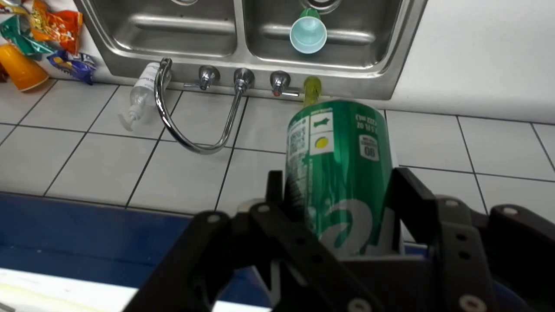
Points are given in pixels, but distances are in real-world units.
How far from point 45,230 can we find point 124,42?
727 mm

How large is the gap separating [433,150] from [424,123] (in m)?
0.099

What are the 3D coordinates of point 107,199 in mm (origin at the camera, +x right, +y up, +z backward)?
(-395, -108, -724)

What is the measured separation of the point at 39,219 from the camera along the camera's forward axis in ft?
1.060

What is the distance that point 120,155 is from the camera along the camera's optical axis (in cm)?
81.0

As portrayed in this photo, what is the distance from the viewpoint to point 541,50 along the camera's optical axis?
732 millimetres

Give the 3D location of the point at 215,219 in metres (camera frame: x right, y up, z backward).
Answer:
(-0.024, -0.025, -0.117)

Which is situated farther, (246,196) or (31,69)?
(31,69)

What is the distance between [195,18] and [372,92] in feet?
1.800

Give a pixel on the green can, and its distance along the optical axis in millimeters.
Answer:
(343, 173), 140 millimeters

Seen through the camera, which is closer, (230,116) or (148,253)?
(148,253)

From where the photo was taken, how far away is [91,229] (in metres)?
0.317

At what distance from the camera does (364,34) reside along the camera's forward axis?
2.841 ft

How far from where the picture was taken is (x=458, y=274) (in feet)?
0.258

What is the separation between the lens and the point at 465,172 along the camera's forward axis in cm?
79.2

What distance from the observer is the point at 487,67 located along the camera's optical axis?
78.6cm

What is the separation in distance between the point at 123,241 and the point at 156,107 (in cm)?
68.5

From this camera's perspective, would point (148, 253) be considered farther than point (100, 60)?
No
